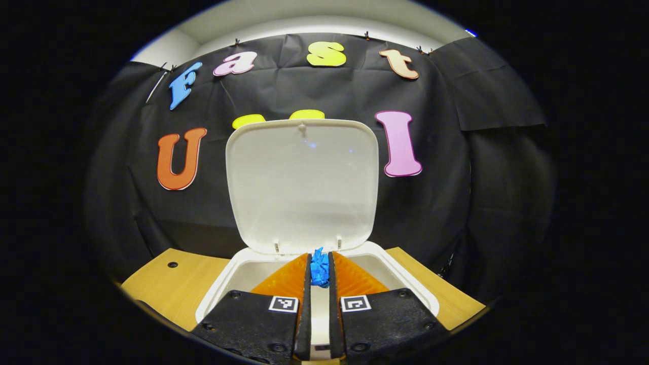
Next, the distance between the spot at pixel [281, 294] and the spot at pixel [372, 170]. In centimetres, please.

16.6 cm

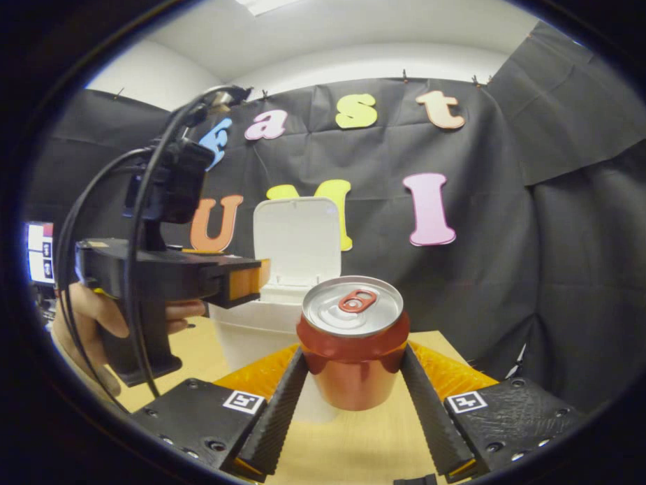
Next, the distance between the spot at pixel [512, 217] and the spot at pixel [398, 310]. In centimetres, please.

83.2 cm

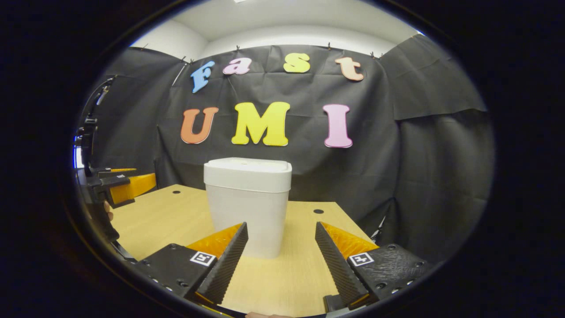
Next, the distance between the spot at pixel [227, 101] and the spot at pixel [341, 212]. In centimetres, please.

106.0 cm

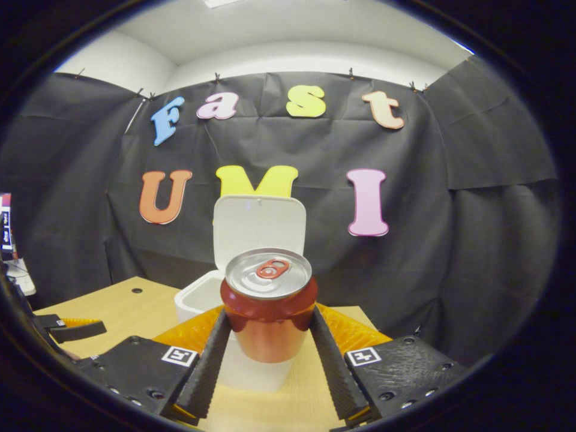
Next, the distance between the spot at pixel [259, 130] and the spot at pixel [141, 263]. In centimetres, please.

99.8 cm

